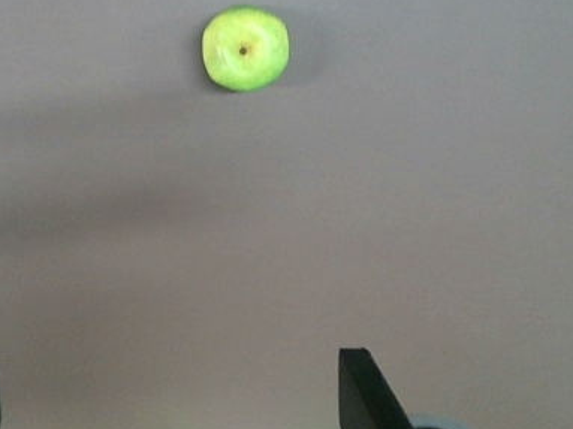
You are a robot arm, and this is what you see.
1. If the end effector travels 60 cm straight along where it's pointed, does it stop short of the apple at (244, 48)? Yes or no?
No
